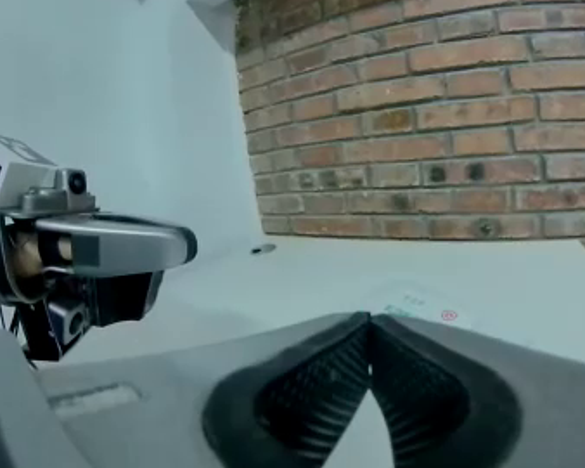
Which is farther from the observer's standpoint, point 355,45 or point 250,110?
point 250,110

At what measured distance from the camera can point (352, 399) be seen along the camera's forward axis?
103mm

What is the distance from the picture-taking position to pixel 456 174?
441 mm

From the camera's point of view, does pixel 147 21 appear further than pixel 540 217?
Yes

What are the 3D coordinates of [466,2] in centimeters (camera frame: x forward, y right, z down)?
(30.4, 30.5, -43.9)

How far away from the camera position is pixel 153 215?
0.597m

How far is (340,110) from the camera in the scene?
1.778ft

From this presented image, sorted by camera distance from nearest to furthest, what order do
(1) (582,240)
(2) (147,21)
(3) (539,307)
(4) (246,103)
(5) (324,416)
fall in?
(5) (324,416)
(3) (539,307)
(1) (582,240)
(2) (147,21)
(4) (246,103)

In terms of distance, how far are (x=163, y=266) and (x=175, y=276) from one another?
0.506m

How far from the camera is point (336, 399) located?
92 millimetres

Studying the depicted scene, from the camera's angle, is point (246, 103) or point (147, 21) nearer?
point (147, 21)

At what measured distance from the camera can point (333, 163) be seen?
0.598 meters

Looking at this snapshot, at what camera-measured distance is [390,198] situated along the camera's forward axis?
0.544 meters

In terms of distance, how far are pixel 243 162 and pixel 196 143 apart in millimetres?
145

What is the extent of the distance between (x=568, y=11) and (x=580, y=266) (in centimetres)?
48.1

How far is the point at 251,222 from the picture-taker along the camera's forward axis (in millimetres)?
784

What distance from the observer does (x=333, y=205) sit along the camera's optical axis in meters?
0.637

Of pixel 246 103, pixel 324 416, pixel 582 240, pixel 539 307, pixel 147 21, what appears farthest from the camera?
pixel 246 103

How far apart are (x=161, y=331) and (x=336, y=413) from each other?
16.87 inches

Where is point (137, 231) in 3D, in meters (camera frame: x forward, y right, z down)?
(0.172, -0.102, 0.001)

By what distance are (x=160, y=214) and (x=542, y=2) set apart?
2.997 feet

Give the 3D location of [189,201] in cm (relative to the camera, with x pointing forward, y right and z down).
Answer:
(65.0, -25.3, -7.3)

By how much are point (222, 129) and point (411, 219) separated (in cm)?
53.8
